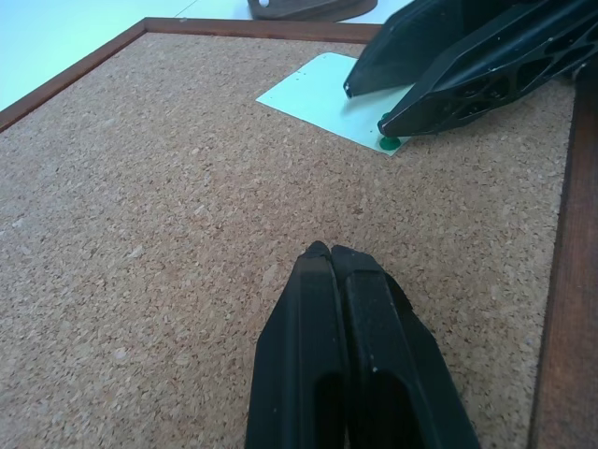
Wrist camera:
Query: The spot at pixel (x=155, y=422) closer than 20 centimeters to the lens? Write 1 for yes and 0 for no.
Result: 1
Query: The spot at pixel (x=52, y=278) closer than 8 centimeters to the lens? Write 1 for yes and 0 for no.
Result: 0
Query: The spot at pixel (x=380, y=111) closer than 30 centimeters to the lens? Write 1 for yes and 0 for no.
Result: 1
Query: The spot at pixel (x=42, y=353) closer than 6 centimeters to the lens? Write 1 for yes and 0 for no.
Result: 0
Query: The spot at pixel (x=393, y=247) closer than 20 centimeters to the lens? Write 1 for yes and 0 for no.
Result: 1
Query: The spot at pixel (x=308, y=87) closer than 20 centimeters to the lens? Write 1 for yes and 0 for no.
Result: 1
